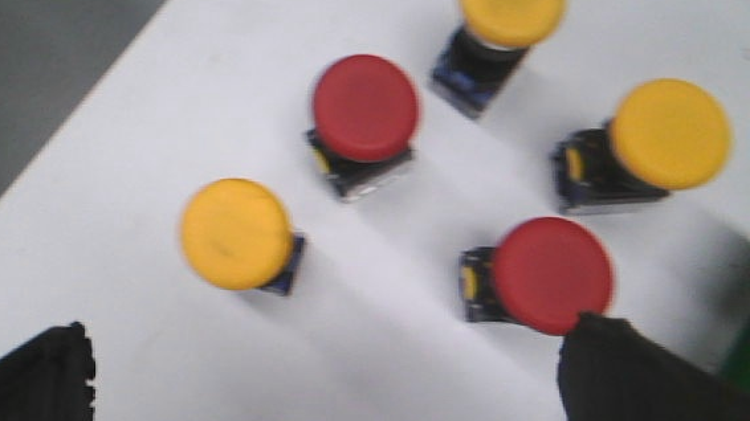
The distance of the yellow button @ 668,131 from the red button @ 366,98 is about 101 mm.
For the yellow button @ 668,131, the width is 38 mm.
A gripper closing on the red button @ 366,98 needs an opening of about 36 mm.
